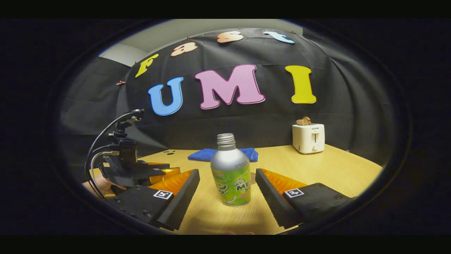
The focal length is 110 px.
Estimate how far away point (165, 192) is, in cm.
6.8
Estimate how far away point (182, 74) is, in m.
0.54
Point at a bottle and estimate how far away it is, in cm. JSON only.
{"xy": [231, 176], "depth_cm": 16.0}
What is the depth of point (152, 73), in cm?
49.8
